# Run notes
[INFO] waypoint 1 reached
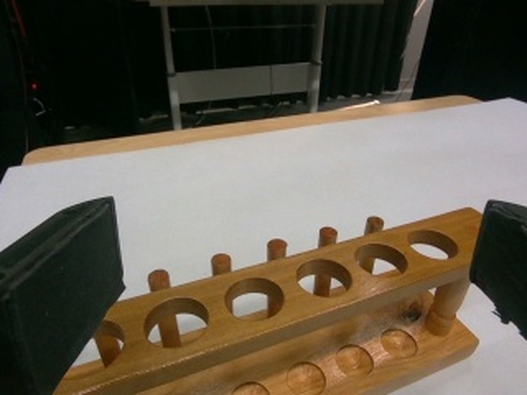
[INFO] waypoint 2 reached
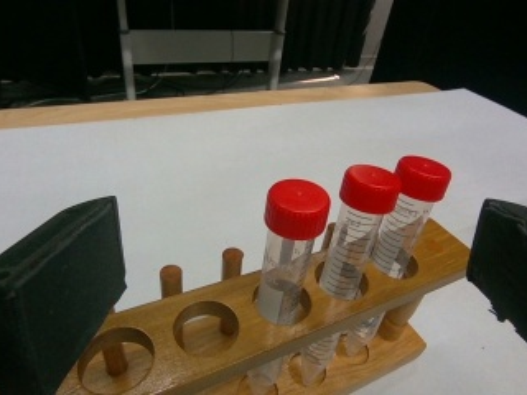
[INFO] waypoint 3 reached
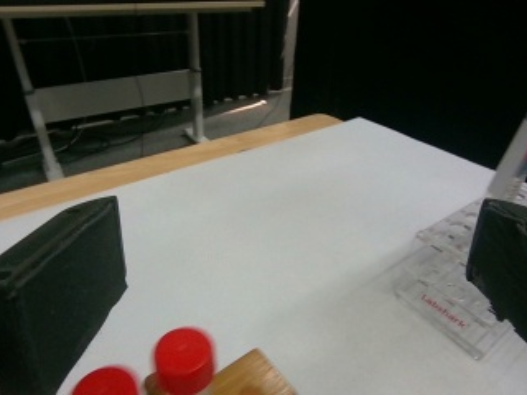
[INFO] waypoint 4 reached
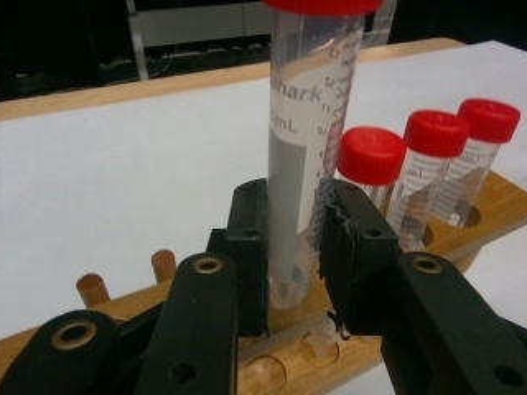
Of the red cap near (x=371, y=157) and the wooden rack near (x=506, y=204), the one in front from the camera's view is the red cap.
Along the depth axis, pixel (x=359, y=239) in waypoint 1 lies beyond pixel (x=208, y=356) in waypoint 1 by 5 cm.
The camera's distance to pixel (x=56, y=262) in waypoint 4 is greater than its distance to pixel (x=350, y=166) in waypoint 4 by 12 cm.
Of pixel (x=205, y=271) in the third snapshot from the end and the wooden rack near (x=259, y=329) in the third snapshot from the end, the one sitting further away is pixel (x=205, y=271) in the third snapshot from the end.
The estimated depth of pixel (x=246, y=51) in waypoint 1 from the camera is 205 cm.
